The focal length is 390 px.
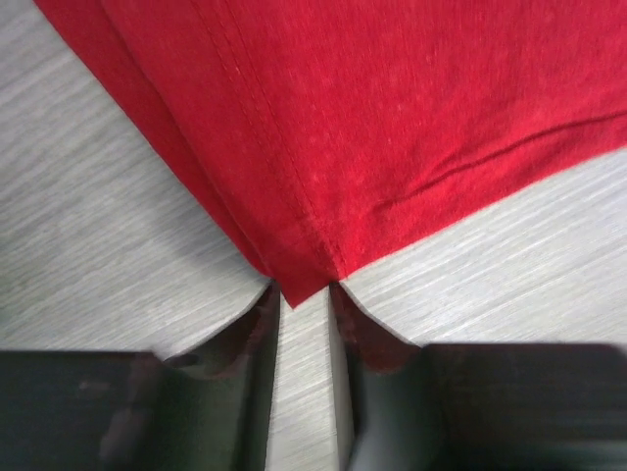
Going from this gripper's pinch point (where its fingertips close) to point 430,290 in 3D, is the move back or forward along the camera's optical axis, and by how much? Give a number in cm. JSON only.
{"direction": "forward", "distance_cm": 2.8}

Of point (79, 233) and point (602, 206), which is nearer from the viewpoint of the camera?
point (79, 233)

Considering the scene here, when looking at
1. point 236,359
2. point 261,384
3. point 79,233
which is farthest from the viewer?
point 79,233

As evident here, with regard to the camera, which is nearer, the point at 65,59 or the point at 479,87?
the point at 65,59

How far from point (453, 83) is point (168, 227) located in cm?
9.7

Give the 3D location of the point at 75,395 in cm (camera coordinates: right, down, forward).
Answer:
(-2.0, 1.3, 3.1)

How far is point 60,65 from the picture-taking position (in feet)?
0.291

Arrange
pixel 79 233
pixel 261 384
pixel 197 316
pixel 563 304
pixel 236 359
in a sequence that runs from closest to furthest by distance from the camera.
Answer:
1. pixel 236 359
2. pixel 261 384
3. pixel 79 233
4. pixel 197 316
5. pixel 563 304

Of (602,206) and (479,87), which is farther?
(602,206)

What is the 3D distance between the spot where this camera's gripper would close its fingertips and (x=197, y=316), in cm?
4.5

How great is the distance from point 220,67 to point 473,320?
175 millimetres

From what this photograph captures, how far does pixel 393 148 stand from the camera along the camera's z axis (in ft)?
0.394

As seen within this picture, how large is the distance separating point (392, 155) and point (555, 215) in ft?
0.298

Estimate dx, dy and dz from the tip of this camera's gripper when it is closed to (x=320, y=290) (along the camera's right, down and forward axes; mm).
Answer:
(6, 4, 11)

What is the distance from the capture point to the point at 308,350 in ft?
0.611

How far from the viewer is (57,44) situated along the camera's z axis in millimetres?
86

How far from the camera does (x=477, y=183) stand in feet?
0.442

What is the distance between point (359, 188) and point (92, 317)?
108 millimetres

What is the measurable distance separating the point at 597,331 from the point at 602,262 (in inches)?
3.07

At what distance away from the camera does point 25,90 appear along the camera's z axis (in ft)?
0.296

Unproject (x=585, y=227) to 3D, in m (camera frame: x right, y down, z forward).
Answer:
(0.123, -0.005, 0.173)

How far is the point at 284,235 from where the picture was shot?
0.433 ft

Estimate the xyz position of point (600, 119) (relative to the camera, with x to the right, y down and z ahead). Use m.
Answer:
(0.095, -0.039, 0.126)

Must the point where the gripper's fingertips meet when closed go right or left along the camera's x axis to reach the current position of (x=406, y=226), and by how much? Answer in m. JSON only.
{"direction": "right", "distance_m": 0.037}

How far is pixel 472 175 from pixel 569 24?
1.92 inches

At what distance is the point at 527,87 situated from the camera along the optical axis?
0.376ft

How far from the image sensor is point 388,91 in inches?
4.27
